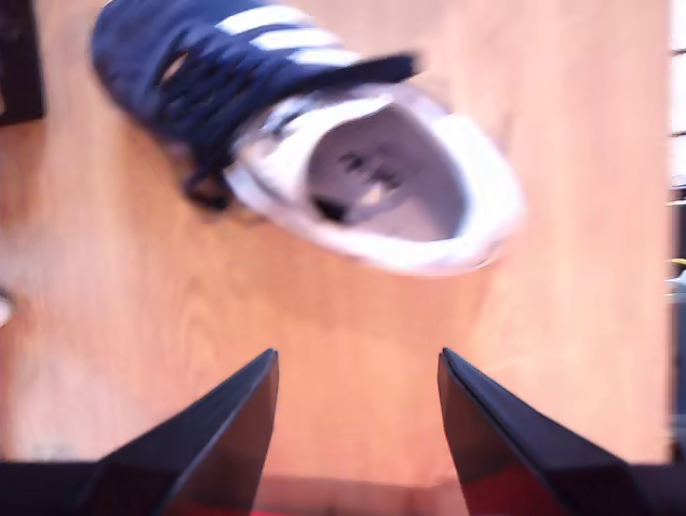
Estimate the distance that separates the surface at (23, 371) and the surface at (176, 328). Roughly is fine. 150 millimeters
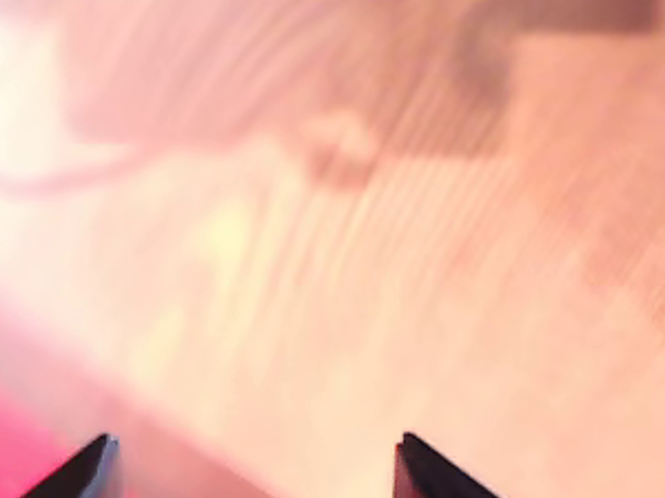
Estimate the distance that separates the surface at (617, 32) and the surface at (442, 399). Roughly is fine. 110 millimeters
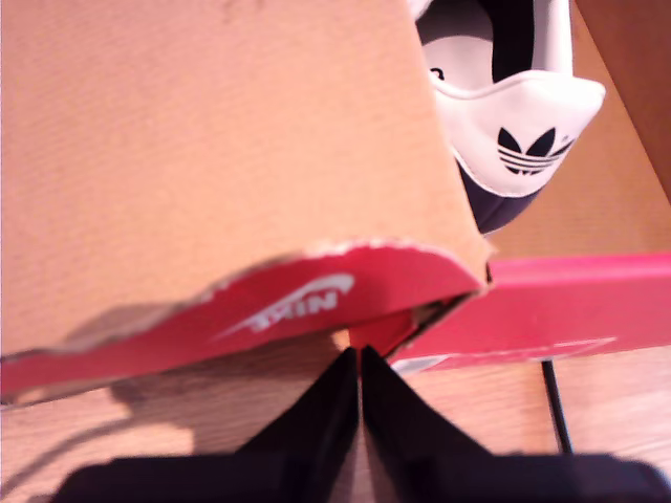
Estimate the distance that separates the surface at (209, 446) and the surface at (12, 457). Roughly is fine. 65 millimeters
